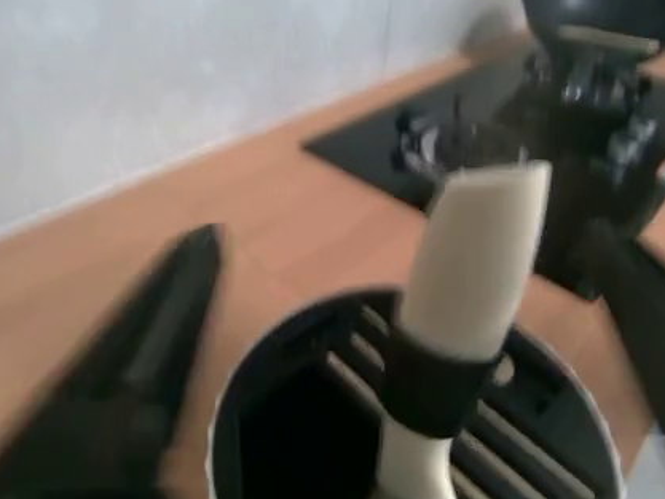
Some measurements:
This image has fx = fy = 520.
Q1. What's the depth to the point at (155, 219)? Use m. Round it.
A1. It's about 0.59 m away.

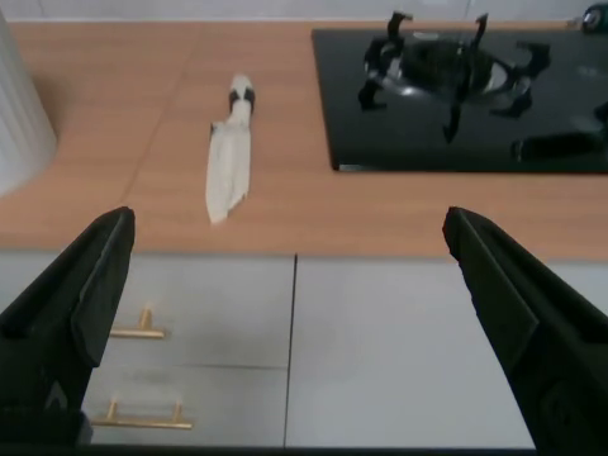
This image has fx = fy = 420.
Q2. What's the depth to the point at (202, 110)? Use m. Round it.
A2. It's about 0.47 m away.

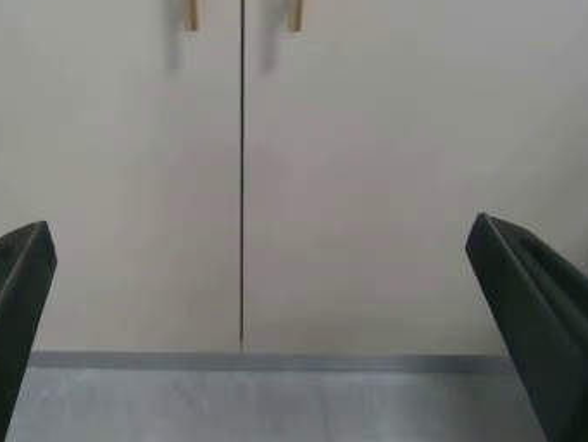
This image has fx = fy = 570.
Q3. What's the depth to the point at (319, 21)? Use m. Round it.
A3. It's about 0.49 m away.

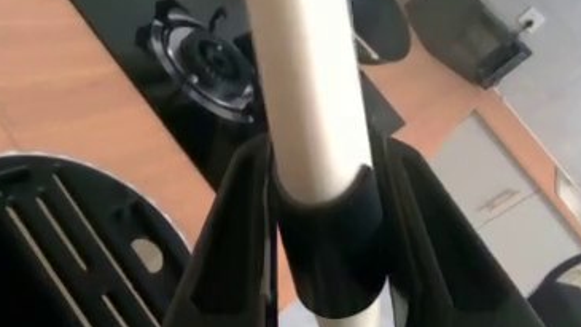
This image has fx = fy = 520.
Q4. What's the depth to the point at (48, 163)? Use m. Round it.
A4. It's about 0.24 m away.

